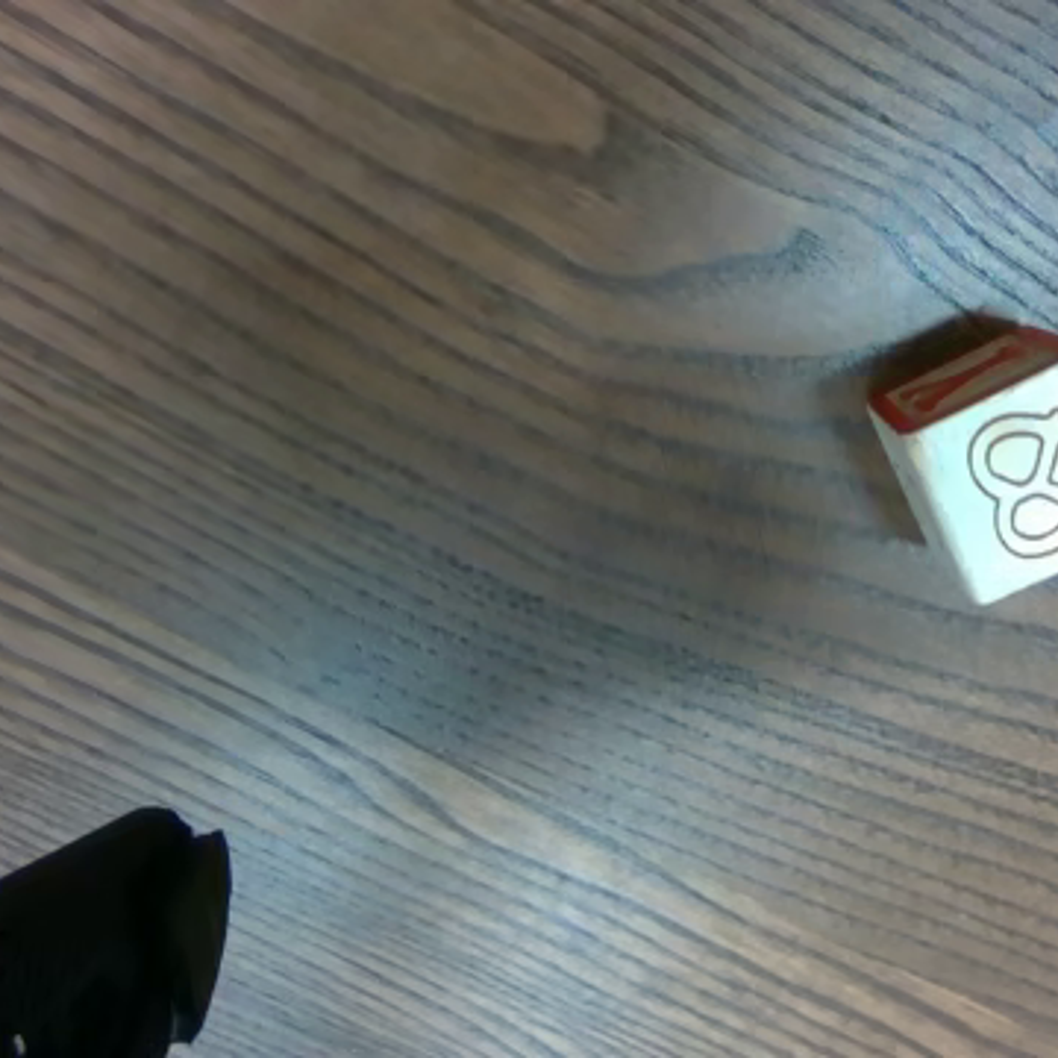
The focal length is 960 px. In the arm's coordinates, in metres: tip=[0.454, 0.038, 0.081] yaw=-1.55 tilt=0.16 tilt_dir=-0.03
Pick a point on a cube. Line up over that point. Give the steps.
Cube: pixel (1003, 436)
Where the gripper would land: (656, 576)
Gap right in the picture ~ 0.050 m
Gap up in the picture ~ 0.033 m
Picture right, in the arm's axes = (cos(yaw), sin(yaw)) = (cos(-1.55), sin(-1.55)) = (0.021, -1.000)
Picture up, in the arm's axes = (-sin(yaw), cos(yaw)) = (1.000, 0.021)
Move = gap right * picture right + gap up * picture up = 0.050 * (0.021, -1.000) + 0.033 * (1.000, 0.021) = (0.034, -0.049) m
Goal = tip + move = (0.454, 0.038) + (0.034, -0.049) = (0.488, -0.011) m
Length of the move = sqrt(0.034**2 + (-0.049)**2) = 0.060 m
Lined up to begin with (within 0.02 m)? 0.060 >= 0.02, so no
